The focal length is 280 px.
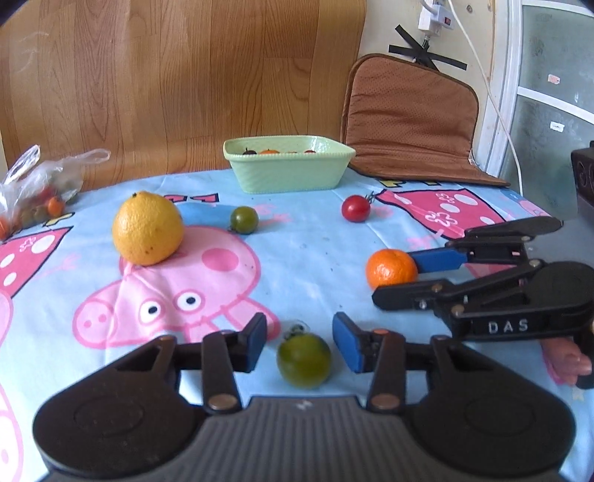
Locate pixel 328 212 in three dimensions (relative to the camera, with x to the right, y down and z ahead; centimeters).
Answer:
(2.7, -4.7, 30.1)

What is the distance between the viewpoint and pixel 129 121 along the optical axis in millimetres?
376

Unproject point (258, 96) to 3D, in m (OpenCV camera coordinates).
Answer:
(-0.081, -0.278, 0.425)

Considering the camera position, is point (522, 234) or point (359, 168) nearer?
point (522, 234)

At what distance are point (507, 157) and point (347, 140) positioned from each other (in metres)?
0.448

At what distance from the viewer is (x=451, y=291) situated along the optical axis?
0.443ft

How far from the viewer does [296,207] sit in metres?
0.310

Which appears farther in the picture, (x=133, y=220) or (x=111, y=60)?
(x=111, y=60)

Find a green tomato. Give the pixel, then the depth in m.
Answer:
[303, 360], 0.125 m

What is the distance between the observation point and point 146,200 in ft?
0.629

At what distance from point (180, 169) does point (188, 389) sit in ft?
1.355

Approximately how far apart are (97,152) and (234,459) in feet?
1.674

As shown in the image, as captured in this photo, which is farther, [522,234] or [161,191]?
[161,191]

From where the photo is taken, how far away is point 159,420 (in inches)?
1.85

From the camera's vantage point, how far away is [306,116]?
0.472 meters

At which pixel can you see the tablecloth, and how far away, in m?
(308, 252), 0.235 m

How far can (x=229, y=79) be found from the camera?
0.387m

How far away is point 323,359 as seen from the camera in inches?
5.02

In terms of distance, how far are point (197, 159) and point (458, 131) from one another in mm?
588
